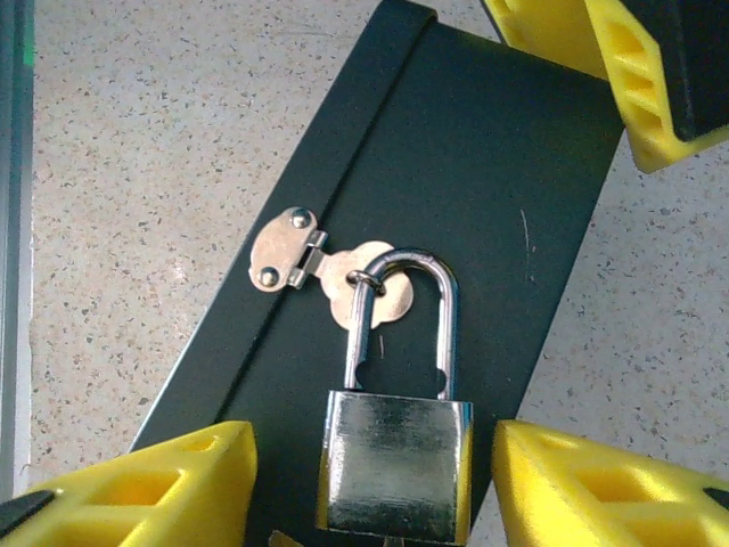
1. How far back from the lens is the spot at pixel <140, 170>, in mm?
I'd estimate 269 millimetres.
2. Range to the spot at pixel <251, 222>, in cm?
I'd estimate 25.4 centimetres.
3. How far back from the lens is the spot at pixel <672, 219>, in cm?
23.3 centimetres, roughly.
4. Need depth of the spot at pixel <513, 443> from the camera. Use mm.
Roughly 80 millimetres.
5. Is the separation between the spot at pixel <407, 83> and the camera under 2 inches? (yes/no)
no
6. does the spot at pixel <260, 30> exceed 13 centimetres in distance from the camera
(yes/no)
yes
